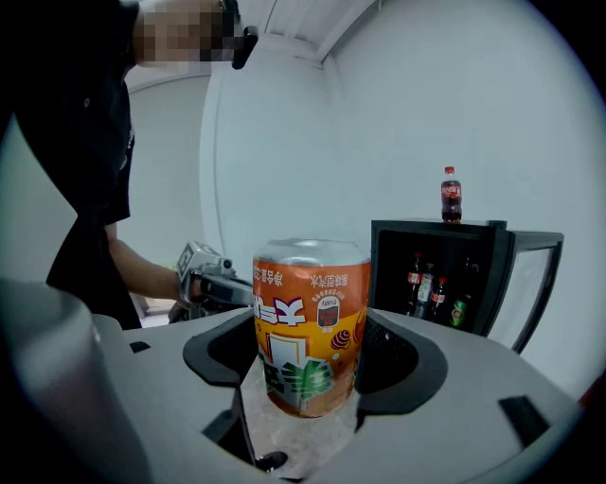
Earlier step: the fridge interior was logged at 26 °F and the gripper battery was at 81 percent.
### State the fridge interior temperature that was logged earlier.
The fridge interior was logged at 26 °F.

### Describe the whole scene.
A colorful drink can sits upside down between the dark jaws of a gripper. Behind it, a small black fridge with an open door holds several bottles, and another bottle stands on top. On the left, a person in dark clothing is holding a device near a plain pale wall.

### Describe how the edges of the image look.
Dark and curved, like a fisheye view.

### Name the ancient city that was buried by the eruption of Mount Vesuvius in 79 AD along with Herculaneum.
Pompeii

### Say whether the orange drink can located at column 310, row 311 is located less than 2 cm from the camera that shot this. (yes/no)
No.

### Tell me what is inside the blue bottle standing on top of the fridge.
The bottle isn't blue; it's dark with a red label and cap.

